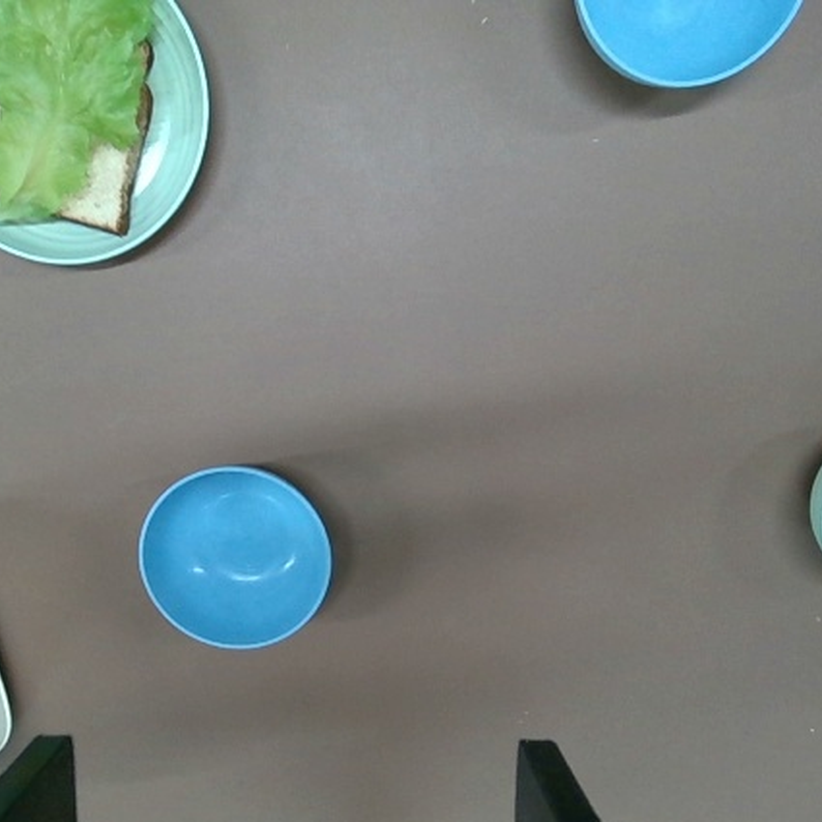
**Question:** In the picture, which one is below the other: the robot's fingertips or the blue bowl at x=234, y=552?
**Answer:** the robot's fingertips

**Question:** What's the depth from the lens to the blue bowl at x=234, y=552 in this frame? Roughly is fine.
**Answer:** 57 centimetres

